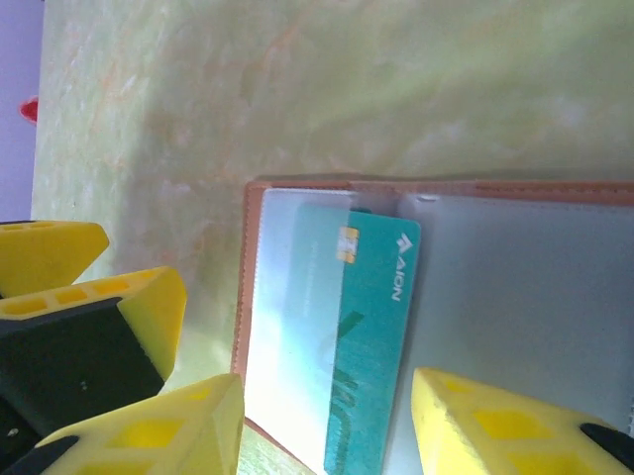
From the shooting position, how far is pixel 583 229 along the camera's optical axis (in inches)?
3.50

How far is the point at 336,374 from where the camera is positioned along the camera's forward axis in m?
0.134

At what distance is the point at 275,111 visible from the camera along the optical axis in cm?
16.9

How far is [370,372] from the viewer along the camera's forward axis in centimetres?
12.4

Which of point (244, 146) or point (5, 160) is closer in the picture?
point (244, 146)

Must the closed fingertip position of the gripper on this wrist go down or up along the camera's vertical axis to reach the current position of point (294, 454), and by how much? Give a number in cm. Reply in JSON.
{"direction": "down", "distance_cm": 4.8}

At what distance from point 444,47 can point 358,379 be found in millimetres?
108

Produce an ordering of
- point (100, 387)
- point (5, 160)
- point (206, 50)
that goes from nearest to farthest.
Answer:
point (100, 387) → point (206, 50) → point (5, 160)

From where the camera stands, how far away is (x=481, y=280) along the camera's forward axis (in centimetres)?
10.3

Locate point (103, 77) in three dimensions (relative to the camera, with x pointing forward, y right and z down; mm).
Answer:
(324, -183, -136)

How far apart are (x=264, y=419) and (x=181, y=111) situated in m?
0.175

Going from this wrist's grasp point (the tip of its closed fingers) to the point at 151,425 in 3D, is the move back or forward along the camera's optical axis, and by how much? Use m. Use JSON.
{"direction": "back", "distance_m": 0.021}

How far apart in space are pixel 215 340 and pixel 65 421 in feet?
0.284

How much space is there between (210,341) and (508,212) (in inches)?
6.08

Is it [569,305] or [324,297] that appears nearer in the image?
[569,305]

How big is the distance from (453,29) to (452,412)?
0.106 metres

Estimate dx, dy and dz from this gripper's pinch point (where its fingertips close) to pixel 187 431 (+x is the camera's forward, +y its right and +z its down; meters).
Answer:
(-0.027, -0.024, -0.003)

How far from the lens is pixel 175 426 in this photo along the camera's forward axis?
0.232 feet

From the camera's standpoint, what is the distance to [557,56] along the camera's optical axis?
96mm

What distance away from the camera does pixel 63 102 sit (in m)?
0.406

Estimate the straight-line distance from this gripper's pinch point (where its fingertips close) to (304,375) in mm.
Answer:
56

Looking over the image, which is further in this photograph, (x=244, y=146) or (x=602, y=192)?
(x=244, y=146)

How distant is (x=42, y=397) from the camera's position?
104 millimetres

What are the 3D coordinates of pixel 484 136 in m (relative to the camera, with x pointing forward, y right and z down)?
(0.107, 0.046, -0.029)

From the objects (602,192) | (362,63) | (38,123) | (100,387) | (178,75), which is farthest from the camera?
(38,123)

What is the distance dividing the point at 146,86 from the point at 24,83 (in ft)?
1.399

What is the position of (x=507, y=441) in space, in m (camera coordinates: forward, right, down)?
(0.060, 0.030, 0.032)
